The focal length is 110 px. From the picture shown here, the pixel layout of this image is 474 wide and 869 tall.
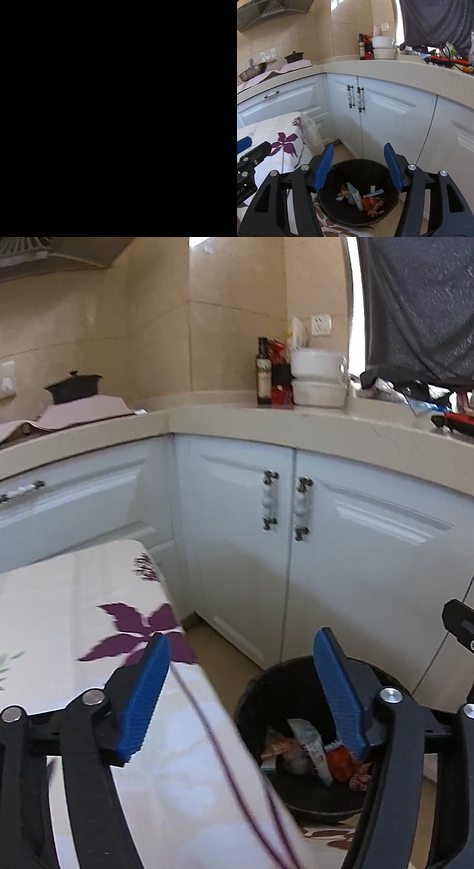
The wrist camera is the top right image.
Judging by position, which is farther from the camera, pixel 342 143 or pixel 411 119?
pixel 342 143

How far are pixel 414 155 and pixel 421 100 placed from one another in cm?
20.0

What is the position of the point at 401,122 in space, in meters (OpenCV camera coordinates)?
(0.153, 0.013, 0.357)

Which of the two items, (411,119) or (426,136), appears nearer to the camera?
(426,136)

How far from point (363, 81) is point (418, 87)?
0.26m

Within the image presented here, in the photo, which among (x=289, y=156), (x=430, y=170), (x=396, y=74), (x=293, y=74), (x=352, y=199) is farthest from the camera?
(x=293, y=74)

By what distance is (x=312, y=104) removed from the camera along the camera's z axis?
81.0 cm

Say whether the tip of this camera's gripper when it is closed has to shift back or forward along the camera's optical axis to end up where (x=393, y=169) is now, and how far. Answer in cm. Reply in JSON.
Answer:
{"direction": "back", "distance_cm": 4.8}

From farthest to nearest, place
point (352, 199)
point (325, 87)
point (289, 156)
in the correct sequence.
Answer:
1. point (325, 87)
2. point (352, 199)
3. point (289, 156)

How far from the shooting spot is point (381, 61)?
29.2cm

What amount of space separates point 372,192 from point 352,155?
55.5 cm

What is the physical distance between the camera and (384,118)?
1.397ft

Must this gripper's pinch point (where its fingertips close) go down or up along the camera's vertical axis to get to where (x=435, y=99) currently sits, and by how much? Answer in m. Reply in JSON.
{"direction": "up", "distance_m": 0.082}

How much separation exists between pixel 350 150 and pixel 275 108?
26.04 inches

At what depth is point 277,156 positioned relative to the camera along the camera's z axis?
0.765 feet

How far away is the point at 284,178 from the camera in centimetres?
6.5

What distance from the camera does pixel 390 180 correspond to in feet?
1.16

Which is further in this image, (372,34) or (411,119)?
(372,34)

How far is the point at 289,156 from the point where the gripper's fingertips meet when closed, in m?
0.21

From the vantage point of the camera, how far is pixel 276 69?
3.039ft

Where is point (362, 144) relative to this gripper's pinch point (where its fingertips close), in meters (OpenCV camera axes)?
(0.037, 0.123, 0.544)

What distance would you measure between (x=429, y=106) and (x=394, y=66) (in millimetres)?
141

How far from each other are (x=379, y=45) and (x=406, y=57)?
22.9 cm

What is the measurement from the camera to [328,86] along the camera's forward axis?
2.653 ft

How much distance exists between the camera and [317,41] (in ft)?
3.31

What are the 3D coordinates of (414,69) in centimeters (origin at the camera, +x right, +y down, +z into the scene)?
(13.6, -11.3, 21.7)

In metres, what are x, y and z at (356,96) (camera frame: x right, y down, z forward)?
(0.005, -0.103, 0.525)
